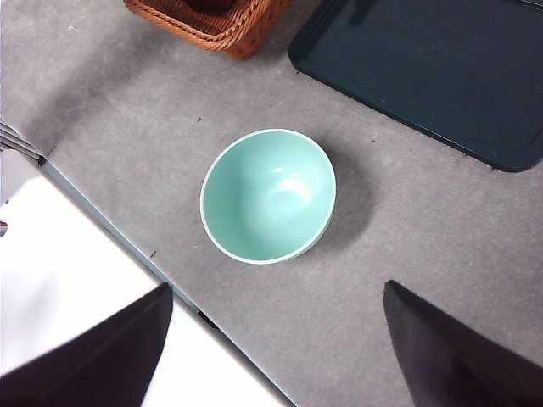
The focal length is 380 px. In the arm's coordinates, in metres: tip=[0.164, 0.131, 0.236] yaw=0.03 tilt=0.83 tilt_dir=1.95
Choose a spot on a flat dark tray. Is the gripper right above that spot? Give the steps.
Flat dark tray: pixel (441, 68)
Spot straight below the gripper: (368, 336)
Error right in the image ~ 0.088 m
Error up in the image ~ 0.237 m
Image right, in the arm's axes = (cos(yaw), sin(yaw)) = (cos(0.03), sin(0.03)) = (1.000, 0.030)
Image up, in the arm's axes = (-sin(yaw), cos(yaw)) = (-0.030, 1.000)
Move = error right * image right + error up * image up = 0.088 * (1.000, 0.030) + 0.237 * (-0.030, 1.000) = (0.081, 0.240) m
New position = tip + move = (0.164, 0.131) + (0.081, 0.240) = (0.245, 0.371) m
Distance to move = sqrt(0.081**2 + 0.240**2) = 0.253 m
Lined up (within 0.02 m)? 0.253 >= 0.02, so no
